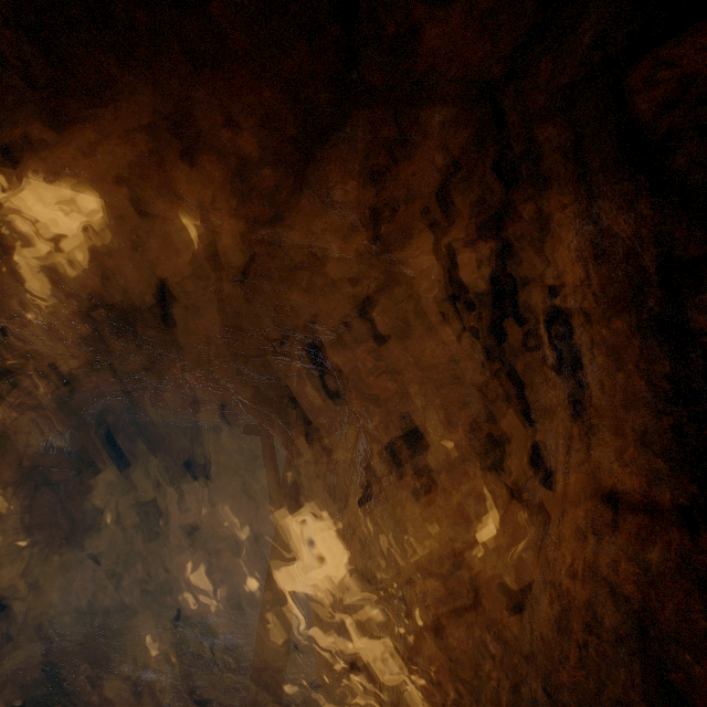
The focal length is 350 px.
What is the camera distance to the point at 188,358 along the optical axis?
166 inches

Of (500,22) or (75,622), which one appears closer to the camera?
(500,22)

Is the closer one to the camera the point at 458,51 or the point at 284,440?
the point at 458,51

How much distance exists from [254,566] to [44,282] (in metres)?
9.63

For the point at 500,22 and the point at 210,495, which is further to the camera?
the point at 210,495

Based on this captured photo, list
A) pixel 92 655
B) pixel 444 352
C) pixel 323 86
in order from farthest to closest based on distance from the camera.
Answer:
pixel 92 655 > pixel 444 352 > pixel 323 86

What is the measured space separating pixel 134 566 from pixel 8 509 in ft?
15.0

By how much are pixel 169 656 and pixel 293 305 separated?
24.7ft

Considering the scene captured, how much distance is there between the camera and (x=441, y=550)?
2.26 metres

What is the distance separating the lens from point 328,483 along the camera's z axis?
480 cm

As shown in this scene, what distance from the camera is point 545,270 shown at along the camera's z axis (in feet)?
6.85

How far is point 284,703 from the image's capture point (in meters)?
5.66

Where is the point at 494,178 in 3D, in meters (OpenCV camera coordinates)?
(0.59, -0.74, 1.49)

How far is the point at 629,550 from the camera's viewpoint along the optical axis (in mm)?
1266

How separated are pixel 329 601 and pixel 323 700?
149cm

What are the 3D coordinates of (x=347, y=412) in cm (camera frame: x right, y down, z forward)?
(-8, 73, 439)

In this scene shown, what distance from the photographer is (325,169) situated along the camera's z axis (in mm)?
1562

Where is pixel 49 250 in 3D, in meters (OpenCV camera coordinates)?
(-2.10, -0.71, 2.44)

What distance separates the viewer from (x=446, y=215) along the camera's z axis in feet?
5.60

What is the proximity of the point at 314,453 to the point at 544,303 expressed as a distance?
380 centimetres

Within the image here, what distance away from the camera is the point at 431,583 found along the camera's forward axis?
7.36 feet

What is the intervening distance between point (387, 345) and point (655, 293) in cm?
206

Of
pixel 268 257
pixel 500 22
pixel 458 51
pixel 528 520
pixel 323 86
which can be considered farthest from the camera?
pixel 268 257
